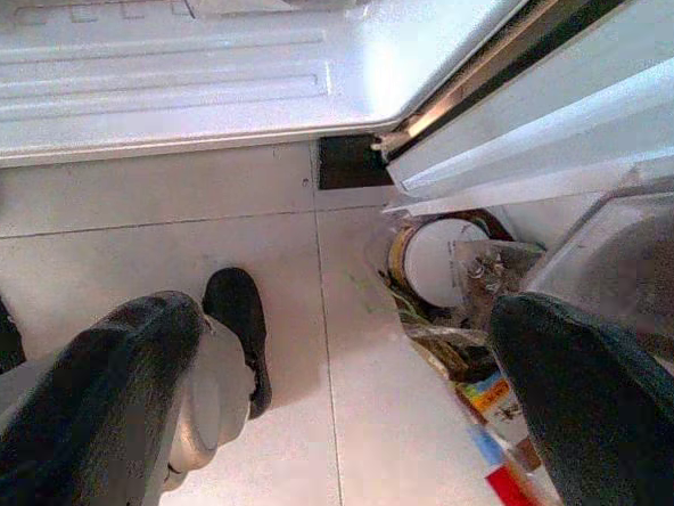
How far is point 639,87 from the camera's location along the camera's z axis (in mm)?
174

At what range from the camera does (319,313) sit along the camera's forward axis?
65.4 cm

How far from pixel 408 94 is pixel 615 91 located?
30.8 centimetres

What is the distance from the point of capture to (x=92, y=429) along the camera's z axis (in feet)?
0.195

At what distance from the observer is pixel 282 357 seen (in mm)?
650

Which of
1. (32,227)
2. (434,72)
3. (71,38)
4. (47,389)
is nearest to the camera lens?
(47,389)

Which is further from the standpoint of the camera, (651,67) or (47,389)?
(651,67)

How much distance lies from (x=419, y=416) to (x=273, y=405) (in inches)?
8.22

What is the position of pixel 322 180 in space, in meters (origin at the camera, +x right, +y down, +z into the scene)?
(-0.021, -0.099, 0.635)

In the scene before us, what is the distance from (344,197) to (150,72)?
283 mm

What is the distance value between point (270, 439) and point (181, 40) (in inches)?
20.73

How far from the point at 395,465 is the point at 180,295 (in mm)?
650

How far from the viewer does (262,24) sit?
1.711ft

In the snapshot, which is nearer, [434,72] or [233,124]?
[434,72]

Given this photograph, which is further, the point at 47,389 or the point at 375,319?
the point at 375,319

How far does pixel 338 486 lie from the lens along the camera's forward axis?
0.661 metres

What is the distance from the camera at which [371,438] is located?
26.09 inches

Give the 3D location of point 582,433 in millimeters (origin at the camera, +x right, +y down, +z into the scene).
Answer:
(40, 29, 76)

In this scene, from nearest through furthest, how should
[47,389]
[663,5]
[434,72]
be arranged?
[47,389] < [663,5] < [434,72]

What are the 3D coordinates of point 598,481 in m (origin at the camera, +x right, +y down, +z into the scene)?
(0.041, 0.036, 0.073)

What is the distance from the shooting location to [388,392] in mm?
662

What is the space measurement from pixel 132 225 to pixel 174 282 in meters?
0.094

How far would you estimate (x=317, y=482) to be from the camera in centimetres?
65.8
